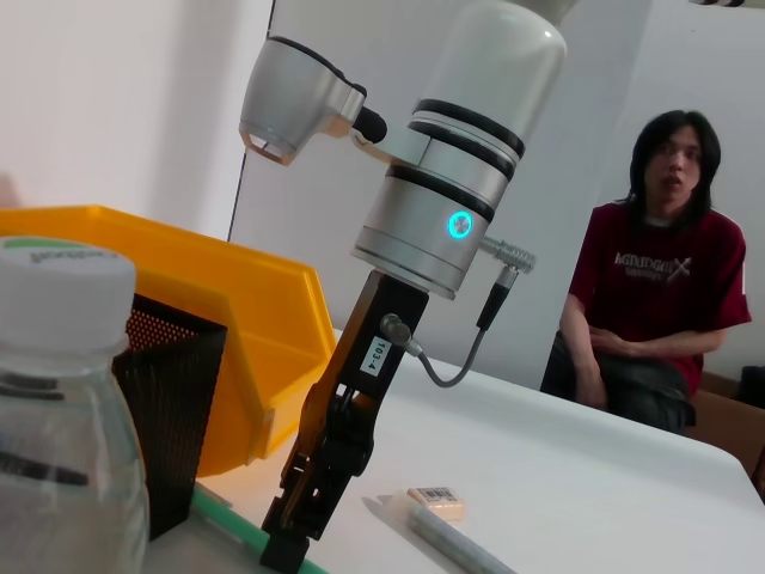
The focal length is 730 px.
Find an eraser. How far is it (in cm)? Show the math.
Pixel: (439, 501)
Edges: (422, 488), (464, 516)
Size in pixels = √((464 - 422)² + (516 - 488)²) = 50 px
Actual size ≈ 3.1 cm
Depth = focal length × actual size / size in pixels = 730 × 3.1 / 50 = 45.3 cm
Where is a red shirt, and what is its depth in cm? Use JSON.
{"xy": [652, 281], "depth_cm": 211.1}
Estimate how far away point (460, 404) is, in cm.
68.5
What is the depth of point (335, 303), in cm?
87.6
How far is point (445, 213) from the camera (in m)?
0.336
